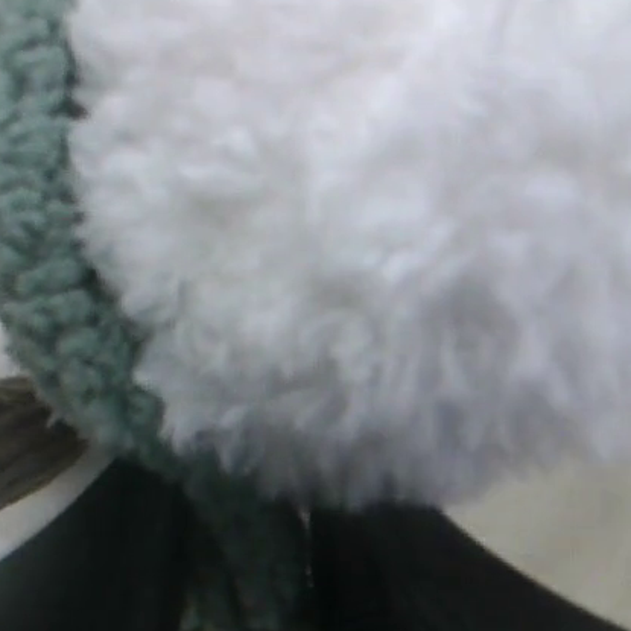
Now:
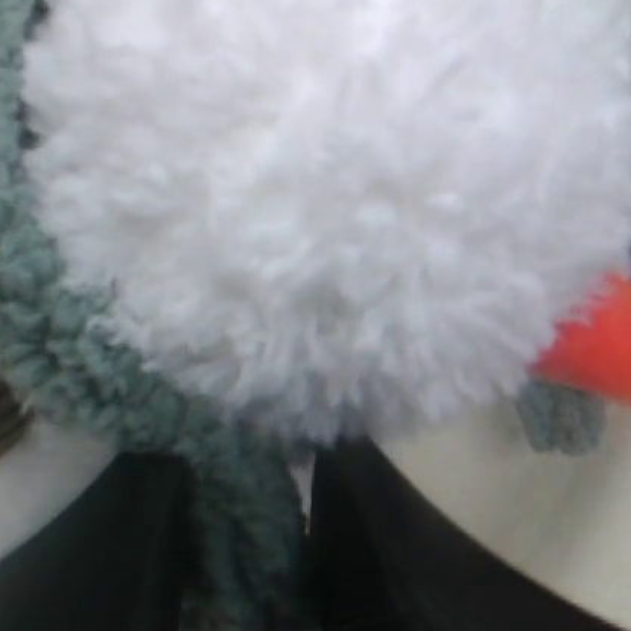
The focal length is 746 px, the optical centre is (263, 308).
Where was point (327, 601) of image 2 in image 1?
on the gripper
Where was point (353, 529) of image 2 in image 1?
on the gripper
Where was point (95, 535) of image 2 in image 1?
on the gripper
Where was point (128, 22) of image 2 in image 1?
out of view
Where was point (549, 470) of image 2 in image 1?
out of view
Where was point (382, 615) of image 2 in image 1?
on the gripper
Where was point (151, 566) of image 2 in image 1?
on the gripper
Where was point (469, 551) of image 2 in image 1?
on the gripper
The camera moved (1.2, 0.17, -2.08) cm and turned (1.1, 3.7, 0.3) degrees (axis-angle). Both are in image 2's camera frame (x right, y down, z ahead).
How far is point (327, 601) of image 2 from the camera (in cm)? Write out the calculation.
Match in image 1: it moves with the camera, so can't triangulate
Depth by eye ≈ 10.5 cm
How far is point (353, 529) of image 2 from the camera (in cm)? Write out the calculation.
Match in image 1: it moves with the camera, so can't triangulate
Depth by eye ≈ 8.7 cm
